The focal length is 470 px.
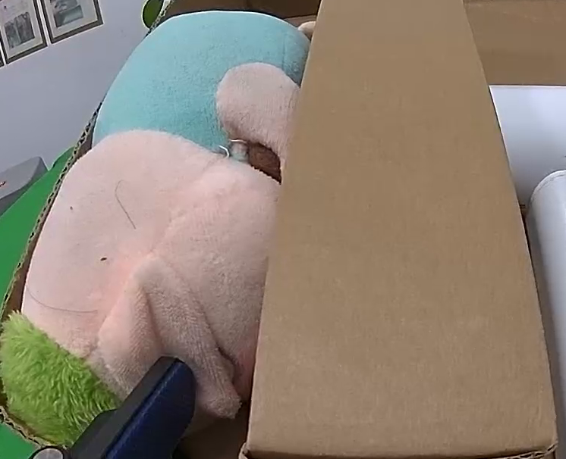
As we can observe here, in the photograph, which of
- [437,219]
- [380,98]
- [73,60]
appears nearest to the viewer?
[437,219]

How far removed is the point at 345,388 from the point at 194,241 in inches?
2.13

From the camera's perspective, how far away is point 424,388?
0.086 meters

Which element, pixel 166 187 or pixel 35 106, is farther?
pixel 35 106

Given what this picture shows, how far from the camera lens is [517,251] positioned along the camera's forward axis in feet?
0.325

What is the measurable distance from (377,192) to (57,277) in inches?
3.60

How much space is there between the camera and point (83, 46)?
4.045 ft

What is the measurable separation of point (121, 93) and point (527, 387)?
150 mm

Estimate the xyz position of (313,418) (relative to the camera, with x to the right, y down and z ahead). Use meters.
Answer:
(0.005, 0.037, 0.087)

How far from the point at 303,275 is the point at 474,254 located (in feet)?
0.128

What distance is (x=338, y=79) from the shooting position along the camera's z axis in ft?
0.471

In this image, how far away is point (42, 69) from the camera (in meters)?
1.308

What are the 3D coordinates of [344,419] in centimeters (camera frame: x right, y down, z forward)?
(1.1, 3.7, 8.5)

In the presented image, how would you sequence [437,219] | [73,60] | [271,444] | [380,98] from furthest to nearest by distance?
[73,60] > [380,98] > [437,219] > [271,444]

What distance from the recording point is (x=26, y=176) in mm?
1301

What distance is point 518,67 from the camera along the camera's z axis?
0.798 feet

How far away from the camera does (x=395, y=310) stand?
0.097m

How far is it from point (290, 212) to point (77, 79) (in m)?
1.418

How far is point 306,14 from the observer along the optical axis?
332 mm

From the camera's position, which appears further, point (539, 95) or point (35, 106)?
point (35, 106)

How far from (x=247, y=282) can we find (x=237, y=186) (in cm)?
2.5

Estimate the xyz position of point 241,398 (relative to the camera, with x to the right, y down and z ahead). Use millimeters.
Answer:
(-13, 47, 129)

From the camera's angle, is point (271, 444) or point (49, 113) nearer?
point (271, 444)
